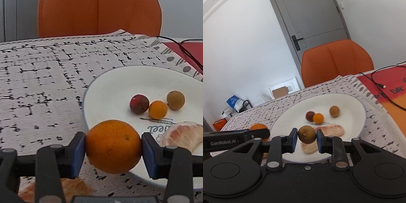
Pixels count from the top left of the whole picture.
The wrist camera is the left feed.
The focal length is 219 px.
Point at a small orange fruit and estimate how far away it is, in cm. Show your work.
Position in the image: (158, 110)
Edges: (158, 100), (158, 120)
Size in pixels = 120 - 100 = 20 px
Physical size: about 2.5 cm
Distance = focal length * physical size / size in pixels = 219 * 2.5 / 20 = 27.4 cm
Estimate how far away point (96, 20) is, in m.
0.75
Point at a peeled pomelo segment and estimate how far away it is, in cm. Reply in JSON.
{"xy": [184, 133], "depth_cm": 24.1}
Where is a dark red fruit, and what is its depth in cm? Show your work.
Position in the image: (139, 103)
Edges: (130, 111), (147, 97)
Size in pixels = sqrt((147 - 130)^2 + (111 - 97)^2) = 22 px
Physical size: about 2.6 cm
Distance = focal length * physical size / size in pixels = 219 * 2.6 / 22 = 25.9 cm
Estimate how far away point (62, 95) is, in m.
0.29
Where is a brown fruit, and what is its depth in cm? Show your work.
Position in the image: (175, 99)
Edges: (175, 90), (175, 110)
Size in pixels = 110 - 90 = 20 px
Physical size: about 2.8 cm
Distance = focal length * physical size / size in pixels = 219 * 2.8 / 20 = 30.7 cm
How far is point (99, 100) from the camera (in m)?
0.26
